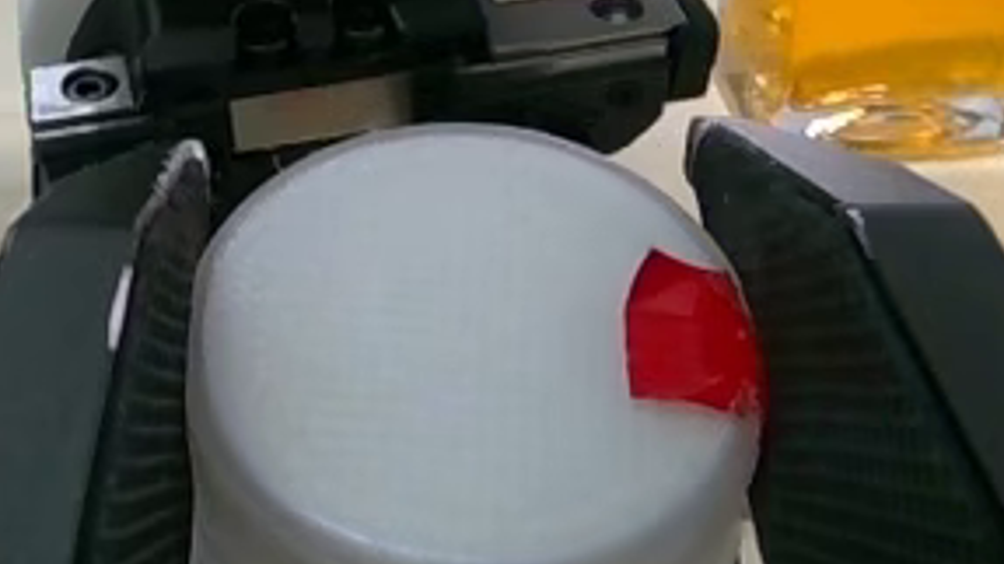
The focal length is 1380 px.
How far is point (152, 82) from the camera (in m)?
0.135
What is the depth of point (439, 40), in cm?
14.0
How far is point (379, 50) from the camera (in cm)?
14.0
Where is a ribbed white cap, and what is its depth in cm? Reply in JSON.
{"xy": [467, 555], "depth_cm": 7.4}
